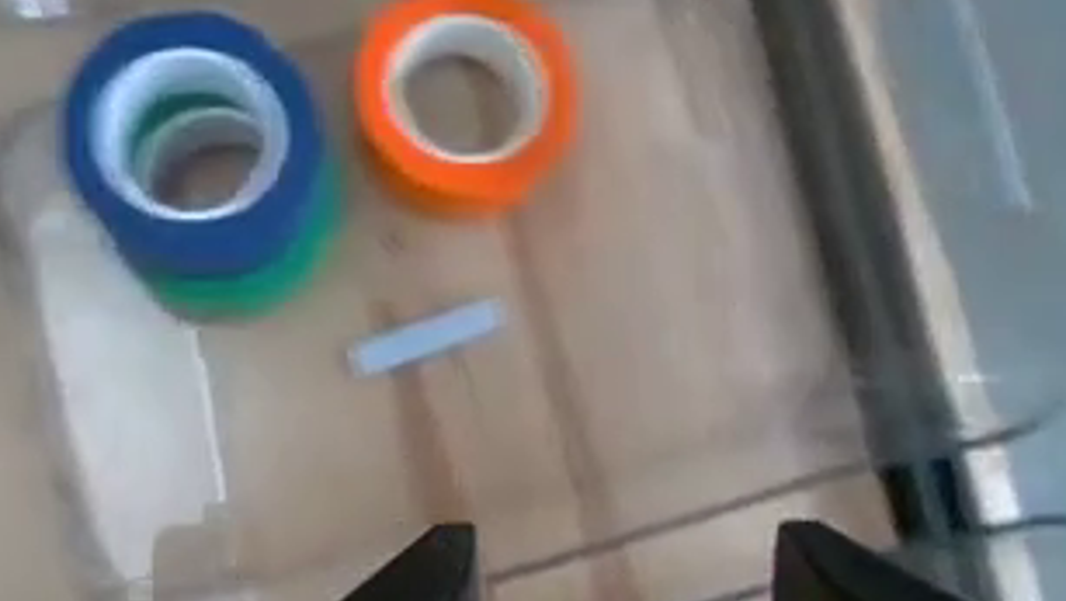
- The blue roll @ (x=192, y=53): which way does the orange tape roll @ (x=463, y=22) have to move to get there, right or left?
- left
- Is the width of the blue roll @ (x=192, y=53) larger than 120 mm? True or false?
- false
